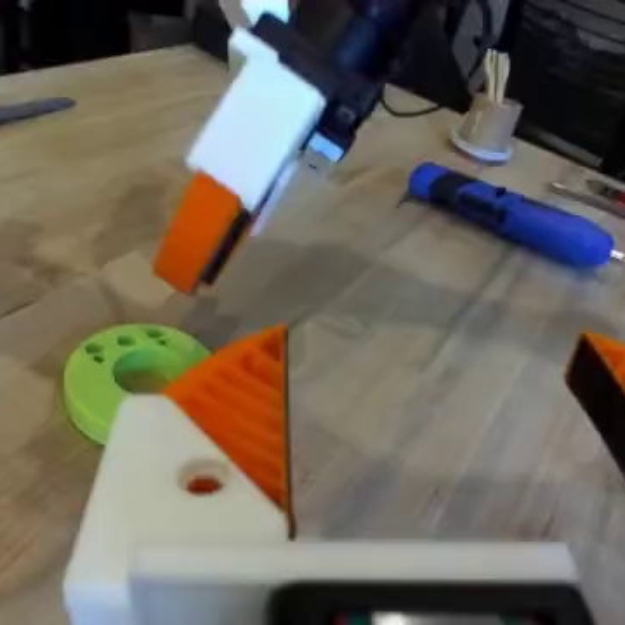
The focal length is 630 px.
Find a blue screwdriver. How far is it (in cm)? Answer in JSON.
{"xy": [552, 231], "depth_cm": 60.4}
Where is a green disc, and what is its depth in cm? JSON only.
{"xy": [132, 358], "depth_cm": 37.3}
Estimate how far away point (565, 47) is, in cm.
162.4
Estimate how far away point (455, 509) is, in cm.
35.7
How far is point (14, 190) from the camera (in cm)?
51.2
